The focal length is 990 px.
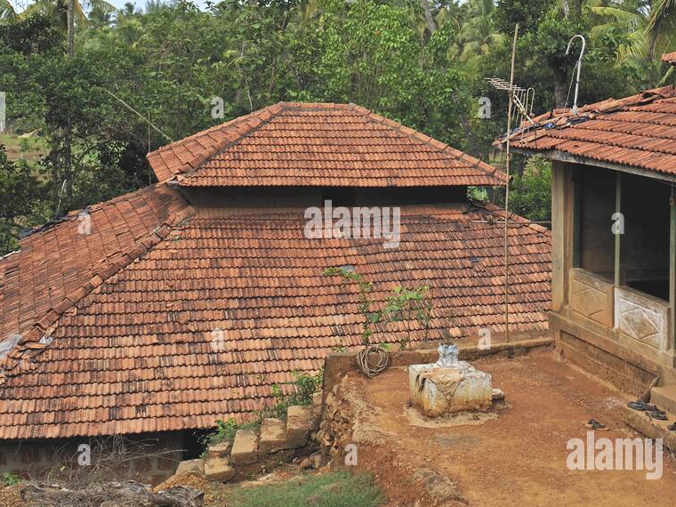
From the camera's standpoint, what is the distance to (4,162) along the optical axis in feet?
84.3

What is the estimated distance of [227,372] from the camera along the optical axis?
584 inches

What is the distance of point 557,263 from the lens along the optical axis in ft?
44.4

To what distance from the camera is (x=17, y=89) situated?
23.8 metres

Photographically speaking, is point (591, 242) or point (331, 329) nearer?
point (591, 242)

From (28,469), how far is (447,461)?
6.66 meters

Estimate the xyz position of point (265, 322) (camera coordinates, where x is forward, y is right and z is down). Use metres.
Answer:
(15.87, -1.17, 1.11)

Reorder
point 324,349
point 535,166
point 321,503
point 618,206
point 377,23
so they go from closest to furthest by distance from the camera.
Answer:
point 321,503 < point 618,206 < point 324,349 < point 377,23 < point 535,166

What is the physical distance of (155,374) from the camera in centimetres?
1453

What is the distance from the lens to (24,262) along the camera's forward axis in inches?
768

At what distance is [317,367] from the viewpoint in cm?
1513

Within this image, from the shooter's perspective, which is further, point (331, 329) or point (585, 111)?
point (331, 329)

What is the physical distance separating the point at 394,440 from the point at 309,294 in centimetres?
655

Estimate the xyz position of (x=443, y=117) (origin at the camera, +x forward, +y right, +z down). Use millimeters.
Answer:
(27948, 2991, -3844)

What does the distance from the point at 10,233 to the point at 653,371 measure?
18.9 metres

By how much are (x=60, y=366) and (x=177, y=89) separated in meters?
13.8

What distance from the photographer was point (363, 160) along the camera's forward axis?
62.9ft

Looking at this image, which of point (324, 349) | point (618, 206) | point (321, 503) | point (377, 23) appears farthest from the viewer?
point (377, 23)

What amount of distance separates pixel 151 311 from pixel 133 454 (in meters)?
2.58

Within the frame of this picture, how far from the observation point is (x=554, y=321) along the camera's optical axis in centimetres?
1342

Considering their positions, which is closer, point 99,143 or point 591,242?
point 591,242

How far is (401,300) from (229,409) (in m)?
3.33

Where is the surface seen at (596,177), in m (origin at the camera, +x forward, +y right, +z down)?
(13.29, 3.49, -1.03)
